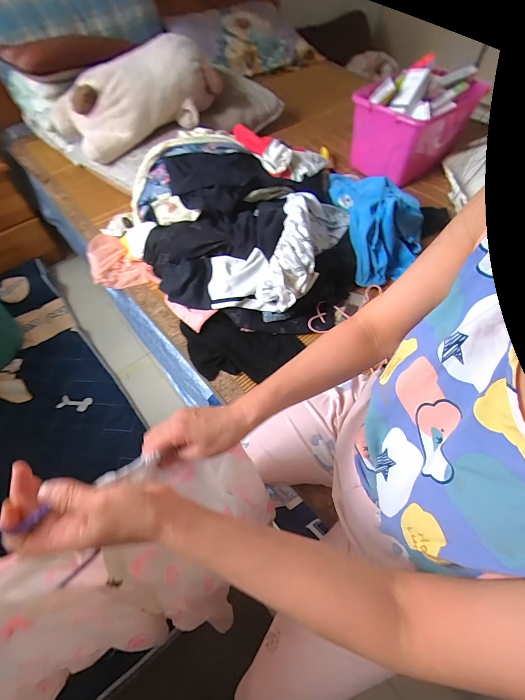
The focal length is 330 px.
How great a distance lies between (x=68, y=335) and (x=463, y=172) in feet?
4.816

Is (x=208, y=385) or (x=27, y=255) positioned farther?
(x=27, y=255)

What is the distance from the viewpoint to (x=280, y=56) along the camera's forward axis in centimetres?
145.4

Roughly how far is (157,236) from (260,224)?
264mm

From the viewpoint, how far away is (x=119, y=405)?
1190mm

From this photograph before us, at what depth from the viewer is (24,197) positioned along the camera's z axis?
1295 millimetres

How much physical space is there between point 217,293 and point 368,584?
597mm

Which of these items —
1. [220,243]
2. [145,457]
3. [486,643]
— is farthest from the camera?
[220,243]

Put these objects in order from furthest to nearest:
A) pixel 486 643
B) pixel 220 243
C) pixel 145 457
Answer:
pixel 220 243, pixel 145 457, pixel 486 643

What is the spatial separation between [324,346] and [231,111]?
3.452 feet

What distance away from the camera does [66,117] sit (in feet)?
3.037

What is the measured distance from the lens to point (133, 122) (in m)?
0.950

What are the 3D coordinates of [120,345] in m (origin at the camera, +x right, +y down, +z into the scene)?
(-0.612, -0.018, 1.412)

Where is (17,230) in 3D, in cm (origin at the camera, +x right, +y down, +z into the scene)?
(-100.3, -48.8, 134.7)

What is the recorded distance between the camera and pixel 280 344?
2.425 feet

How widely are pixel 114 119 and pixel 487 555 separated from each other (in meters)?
1.178

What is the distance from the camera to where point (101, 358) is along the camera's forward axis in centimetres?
129.8

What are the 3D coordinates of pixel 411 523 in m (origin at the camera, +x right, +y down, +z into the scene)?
(0.141, 0.165, 0.312)

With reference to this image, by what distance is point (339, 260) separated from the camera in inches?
31.65

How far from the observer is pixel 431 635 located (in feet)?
0.767

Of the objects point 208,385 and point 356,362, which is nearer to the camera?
point 356,362

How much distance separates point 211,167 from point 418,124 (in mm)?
574

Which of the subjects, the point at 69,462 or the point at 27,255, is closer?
the point at 69,462
